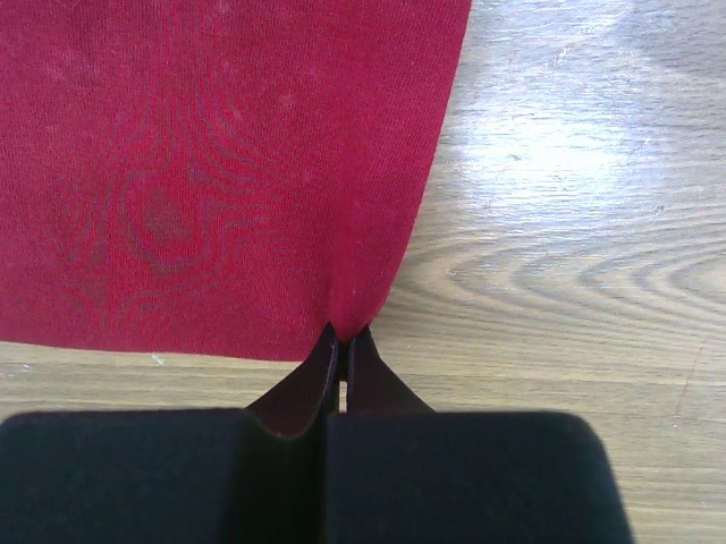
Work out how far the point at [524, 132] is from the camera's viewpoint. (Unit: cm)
I'd say 11.6 centimeters.

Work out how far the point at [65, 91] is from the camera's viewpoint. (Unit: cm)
I'd say 11.4 centimeters.

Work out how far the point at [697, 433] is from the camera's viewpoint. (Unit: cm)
I'd say 17.0 centimeters.

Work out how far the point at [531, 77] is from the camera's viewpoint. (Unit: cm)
I'd say 10.9 centimeters.

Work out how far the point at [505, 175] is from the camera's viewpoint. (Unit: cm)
I'd say 12.2 centimeters.

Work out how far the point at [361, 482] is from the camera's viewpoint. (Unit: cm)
I'd say 3.1 centimeters.

